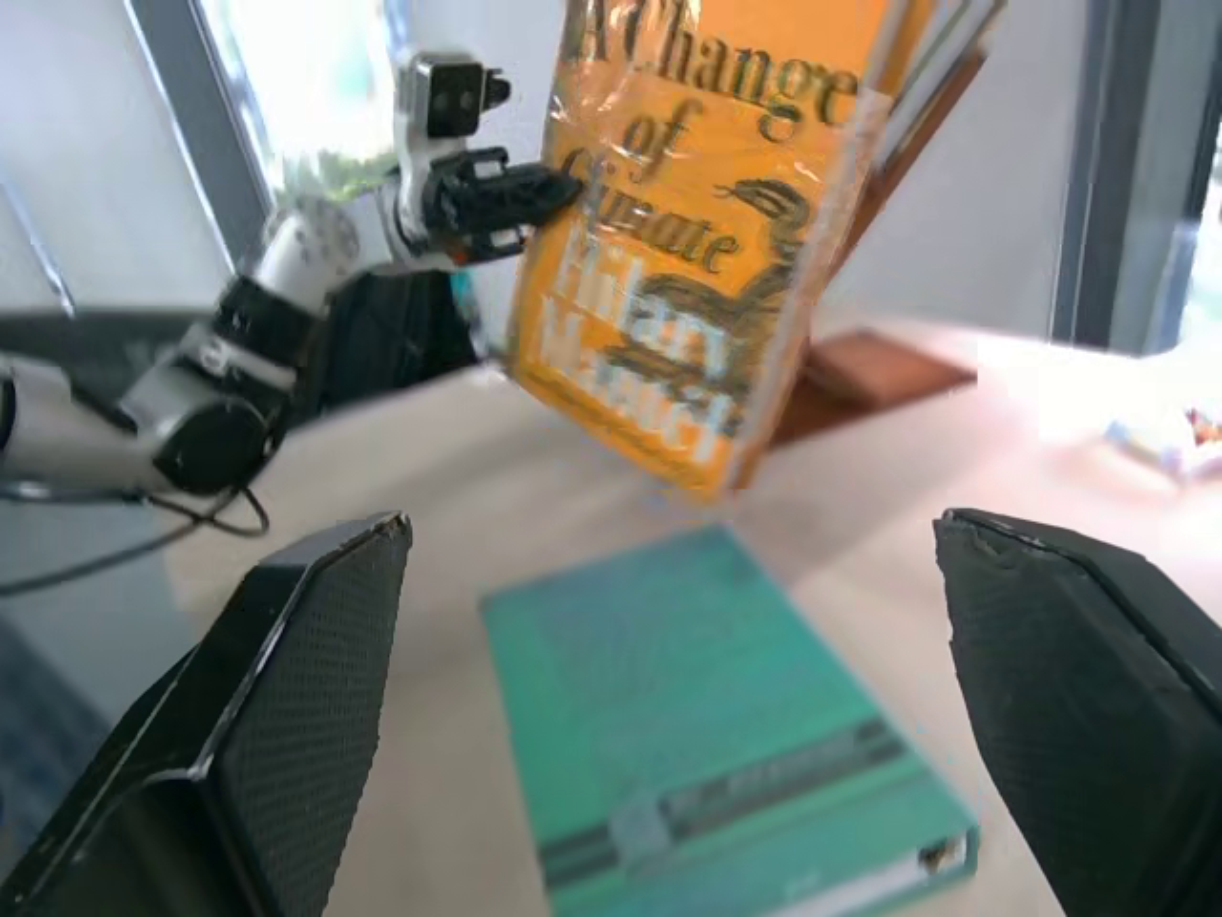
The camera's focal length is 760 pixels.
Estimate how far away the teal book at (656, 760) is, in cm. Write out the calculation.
Physical size ≈ 16.1 cm
Endpoints: (525, 801), (868, 695)
Apparent size = √((868 − 525)² + (801 − 695)²) = 359 px
Distance = focal length × physical size / apparent size = 760 × 16.1 / 359 = 34.1 cm
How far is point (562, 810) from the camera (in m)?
0.316
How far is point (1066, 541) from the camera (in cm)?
8.0
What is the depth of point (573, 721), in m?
0.354
